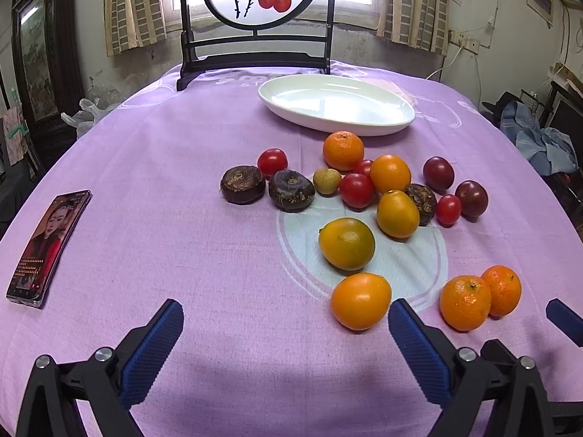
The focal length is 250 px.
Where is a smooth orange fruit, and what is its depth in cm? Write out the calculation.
Position in the image: (342, 148)
Edges: (322, 151), (364, 151)
Apparent size = 364 - 322 = 42 px
Real size: about 4.4 cm
Depth = focal length * real size / apparent size = 250 * 4.4 / 42 = 26.2 cm
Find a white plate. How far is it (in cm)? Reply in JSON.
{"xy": [324, 102], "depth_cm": 39.1}
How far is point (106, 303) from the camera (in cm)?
15.7
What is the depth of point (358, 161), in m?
0.252
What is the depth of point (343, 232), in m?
0.168
